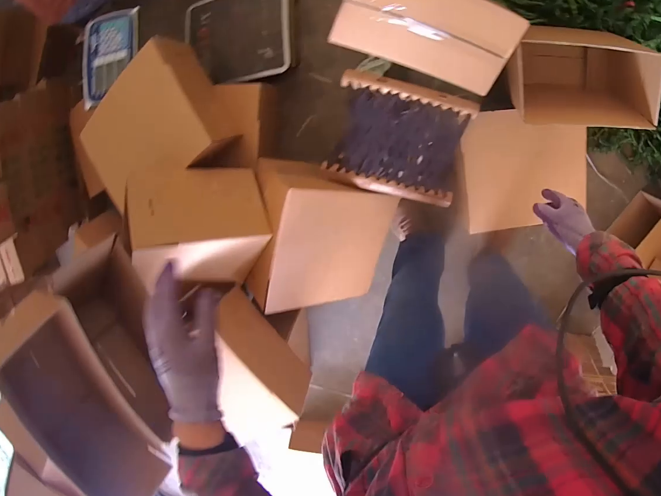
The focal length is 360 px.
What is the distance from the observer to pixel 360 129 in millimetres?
772

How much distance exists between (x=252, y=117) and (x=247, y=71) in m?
0.174

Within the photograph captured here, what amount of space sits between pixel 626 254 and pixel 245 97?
854 millimetres

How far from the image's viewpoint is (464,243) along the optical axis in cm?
118.1

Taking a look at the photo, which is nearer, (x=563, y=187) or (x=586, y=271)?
(x=586, y=271)

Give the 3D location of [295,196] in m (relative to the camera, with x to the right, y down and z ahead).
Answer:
(-0.072, -0.102, 0.718)

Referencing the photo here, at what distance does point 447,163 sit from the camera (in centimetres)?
76.7

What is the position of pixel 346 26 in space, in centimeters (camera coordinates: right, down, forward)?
(0.0, -42.4, 60.3)

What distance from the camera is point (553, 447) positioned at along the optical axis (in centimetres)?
18.5

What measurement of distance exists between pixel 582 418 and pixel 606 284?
22.0 centimetres

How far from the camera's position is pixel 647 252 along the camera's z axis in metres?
0.761

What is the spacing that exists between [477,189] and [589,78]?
477 mm

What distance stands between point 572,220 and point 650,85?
0.490m

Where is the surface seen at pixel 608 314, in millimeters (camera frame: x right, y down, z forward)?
(313, 81, 315)

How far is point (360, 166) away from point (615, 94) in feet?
2.436

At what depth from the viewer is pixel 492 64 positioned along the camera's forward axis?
586mm

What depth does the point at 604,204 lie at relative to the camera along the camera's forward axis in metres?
0.946

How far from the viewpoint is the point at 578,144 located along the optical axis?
70.5cm

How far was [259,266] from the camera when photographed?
2.695ft
